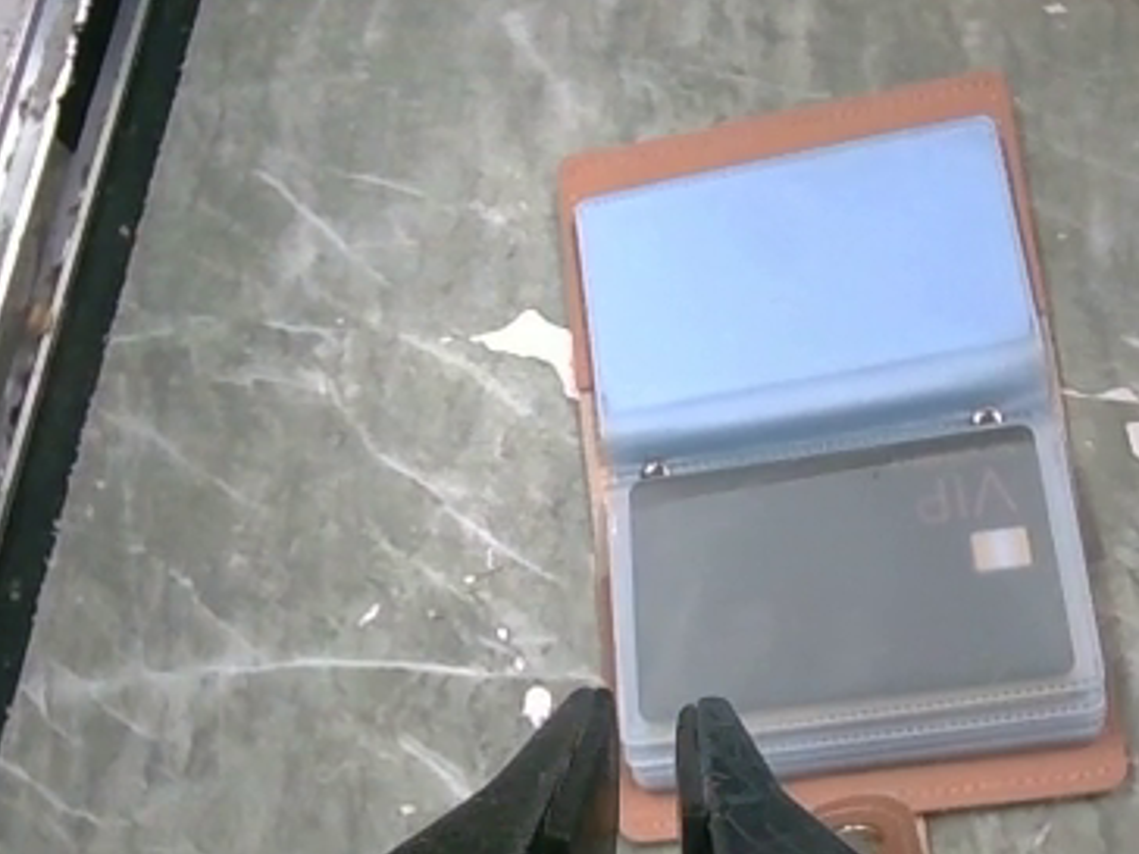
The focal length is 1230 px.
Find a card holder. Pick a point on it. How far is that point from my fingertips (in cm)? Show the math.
Where the fingertips would meet: pixel (667, 709), depth: about 14.9 cm
Card holder: pixel (840, 545), depth: about 25.2 cm
Ahead = object depth - fingertip depth = 25.2 - 14.9 = 10.3 cm
Right of the fingertips: about 3.3 cm
Down from the fingertips: about -2.2 cm
Total distance = sqrt(ahead^2 + right^2 + down^2) = sqrt(10.3^2 + 3.3^2 + (-2.2)^2) = 11.0 cm
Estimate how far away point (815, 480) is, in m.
0.257
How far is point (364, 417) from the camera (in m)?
0.297
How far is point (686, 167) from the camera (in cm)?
28.3
